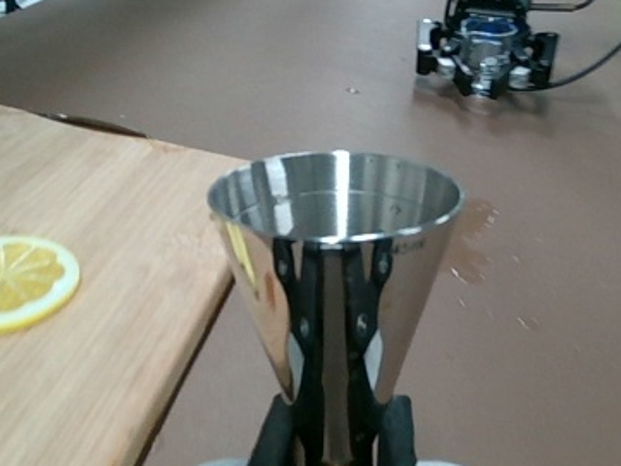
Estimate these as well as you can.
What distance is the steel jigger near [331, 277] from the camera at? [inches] 4.3 inches
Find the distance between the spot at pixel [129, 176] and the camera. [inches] 14.9 inches
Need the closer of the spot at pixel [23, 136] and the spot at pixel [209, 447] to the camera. the spot at pixel [209, 447]
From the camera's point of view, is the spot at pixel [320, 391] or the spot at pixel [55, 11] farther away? the spot at pixel [55, 11]
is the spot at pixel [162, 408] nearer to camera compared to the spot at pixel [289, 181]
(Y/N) N
